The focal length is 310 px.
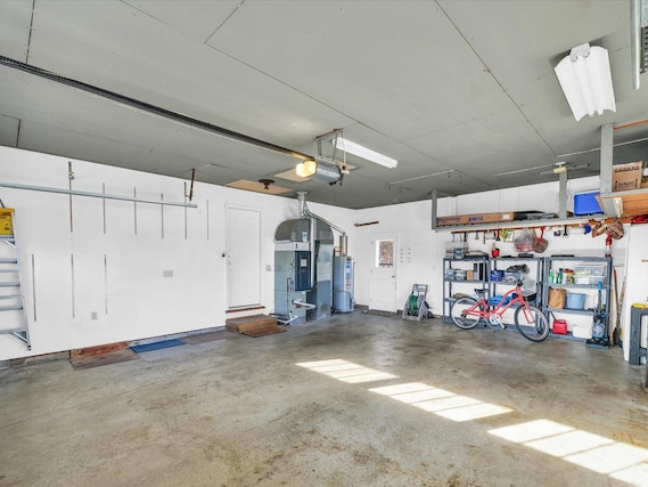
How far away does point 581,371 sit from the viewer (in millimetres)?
4103

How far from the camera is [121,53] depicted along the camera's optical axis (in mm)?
2139

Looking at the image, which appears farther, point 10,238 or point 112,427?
point 10,238

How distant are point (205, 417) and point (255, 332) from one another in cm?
307

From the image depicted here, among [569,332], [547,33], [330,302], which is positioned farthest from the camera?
[330,302]

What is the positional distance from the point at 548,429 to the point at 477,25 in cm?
323

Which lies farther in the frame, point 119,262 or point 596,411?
point 119,262

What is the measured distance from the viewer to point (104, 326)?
4714 mm

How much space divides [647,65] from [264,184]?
5139 mm

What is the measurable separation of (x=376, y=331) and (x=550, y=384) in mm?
3068

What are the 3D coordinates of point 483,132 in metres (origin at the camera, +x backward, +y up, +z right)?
(-3.62, 1.28, 1.84)

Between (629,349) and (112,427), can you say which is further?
(629,349)

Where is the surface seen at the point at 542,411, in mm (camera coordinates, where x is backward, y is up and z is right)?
(-3026, -1615, 2103)

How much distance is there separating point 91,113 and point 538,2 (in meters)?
3.76

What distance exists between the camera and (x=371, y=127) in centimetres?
340

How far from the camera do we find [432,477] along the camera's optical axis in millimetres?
2125

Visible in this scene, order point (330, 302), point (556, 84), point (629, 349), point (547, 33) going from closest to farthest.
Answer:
1. point (547, 33)
2. point (556, 84)
3. point (629, 349)
4. point (330, 302)

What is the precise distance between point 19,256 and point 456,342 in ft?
21.9

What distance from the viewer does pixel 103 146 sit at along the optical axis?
12.9 feet

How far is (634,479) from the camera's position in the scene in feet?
6.99

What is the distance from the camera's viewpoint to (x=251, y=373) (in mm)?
3942

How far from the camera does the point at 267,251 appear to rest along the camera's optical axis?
23.4 ft

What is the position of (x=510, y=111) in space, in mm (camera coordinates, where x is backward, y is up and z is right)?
(-3087, 1304, 1837)
